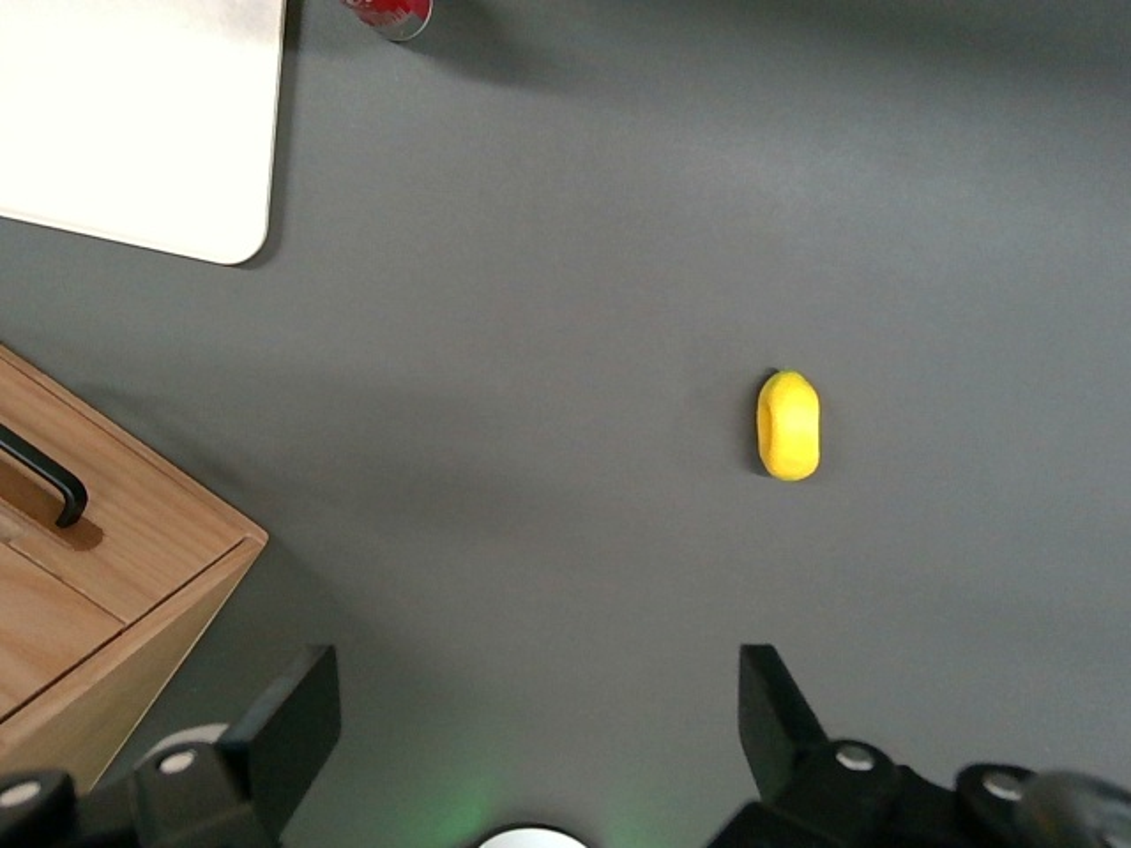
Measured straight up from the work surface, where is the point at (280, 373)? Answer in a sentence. Its height is 0 millimetres.
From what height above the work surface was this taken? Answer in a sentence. The camera is at 532 millimetres.
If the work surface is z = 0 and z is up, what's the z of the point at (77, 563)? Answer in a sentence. Its height is 144 millimetres.
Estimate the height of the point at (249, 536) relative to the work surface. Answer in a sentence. Its height is 16 millimetres.
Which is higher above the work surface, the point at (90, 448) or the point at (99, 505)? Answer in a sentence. It's the point at (99, 505).
